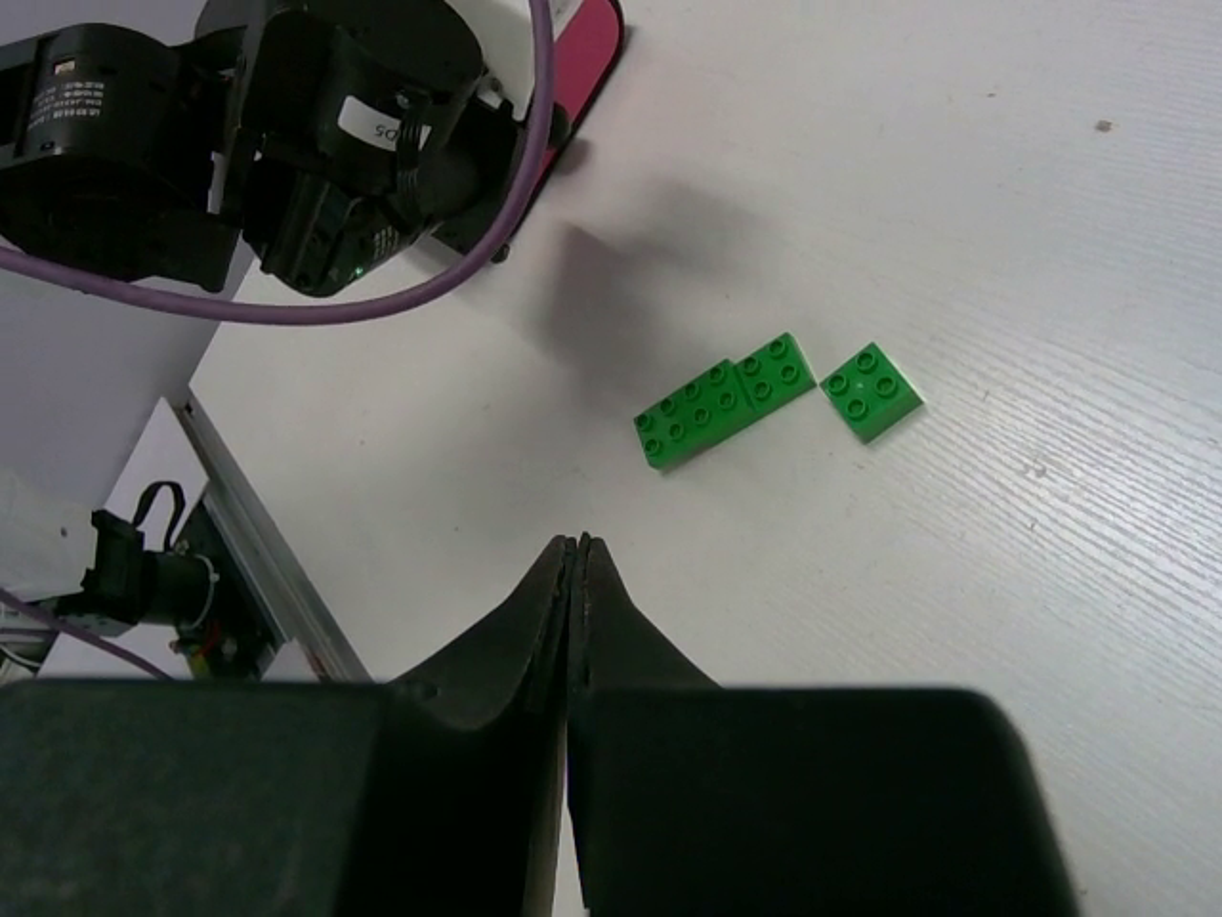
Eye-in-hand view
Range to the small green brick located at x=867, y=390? 34.0cm.
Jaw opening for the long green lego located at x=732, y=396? 3.5cm.
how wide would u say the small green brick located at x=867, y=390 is 3.0cm.
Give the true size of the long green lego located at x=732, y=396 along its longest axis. 9.6cm.
